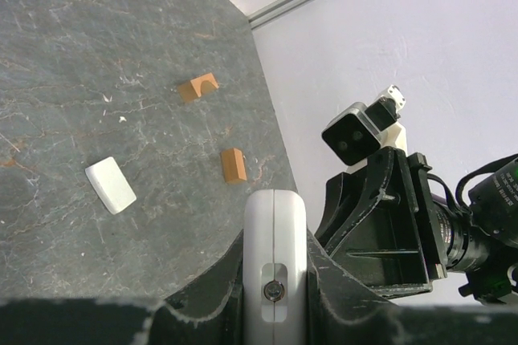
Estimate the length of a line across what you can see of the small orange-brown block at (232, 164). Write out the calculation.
Physical size: about 5.5 cm
Edge pixels: (230, 149), (236, 183)
Size in pixels = sqrt((236 - 230)^2 + (183 - 149)^2) = 35 px
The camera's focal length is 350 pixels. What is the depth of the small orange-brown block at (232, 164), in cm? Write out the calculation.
Depth = focal length * physical size / size in pixels = 350 * 5.5 / 35 = 55.0 cm
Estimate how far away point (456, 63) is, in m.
0.751
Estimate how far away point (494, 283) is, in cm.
28.8
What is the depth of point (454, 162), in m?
0.758
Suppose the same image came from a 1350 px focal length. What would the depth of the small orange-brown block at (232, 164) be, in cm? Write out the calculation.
Depth = focal length * physical size / size in pixels = 1350 * 5.5 / 35 = 212.1 cm
